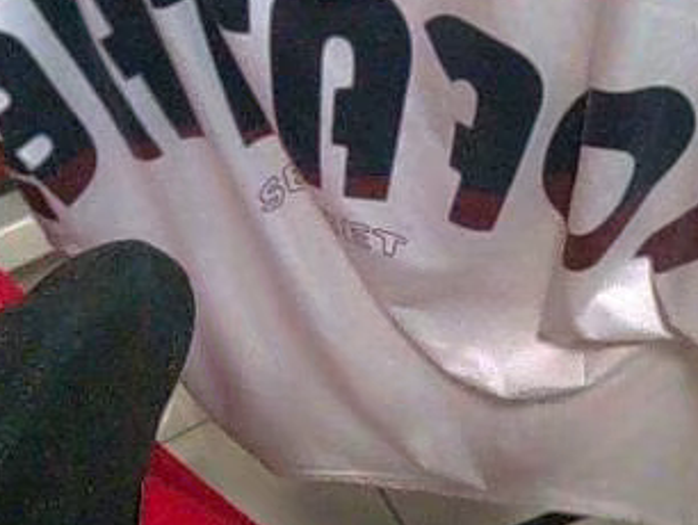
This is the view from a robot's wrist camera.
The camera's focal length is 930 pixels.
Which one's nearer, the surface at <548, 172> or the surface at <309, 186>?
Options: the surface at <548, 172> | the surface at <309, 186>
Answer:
the surface at <548, 172>
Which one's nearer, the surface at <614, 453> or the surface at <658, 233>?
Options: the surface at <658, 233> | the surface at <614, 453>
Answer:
the surface at <658, 233>
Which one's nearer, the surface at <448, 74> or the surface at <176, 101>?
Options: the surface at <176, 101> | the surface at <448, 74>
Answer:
the surface at <448, 74>
